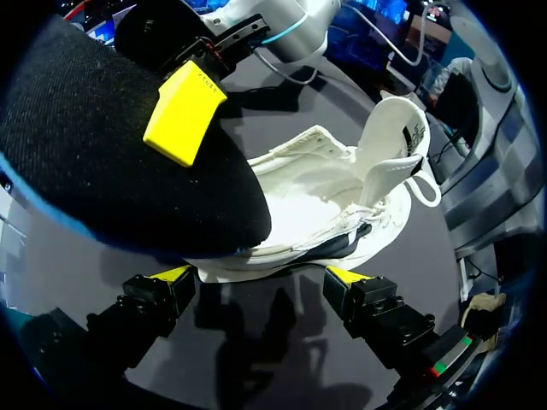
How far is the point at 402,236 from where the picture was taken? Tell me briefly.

Estimated at 22.2 cm.

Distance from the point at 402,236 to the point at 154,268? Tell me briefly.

approx 34.3 cm

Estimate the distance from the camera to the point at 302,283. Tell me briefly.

Roughly 18.2 cm.

